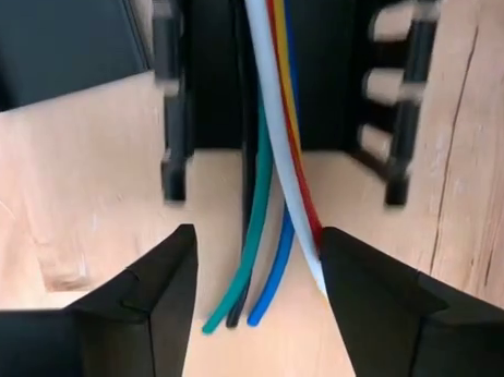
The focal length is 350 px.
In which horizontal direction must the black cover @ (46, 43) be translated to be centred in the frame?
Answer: right
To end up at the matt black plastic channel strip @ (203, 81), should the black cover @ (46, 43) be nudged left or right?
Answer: right
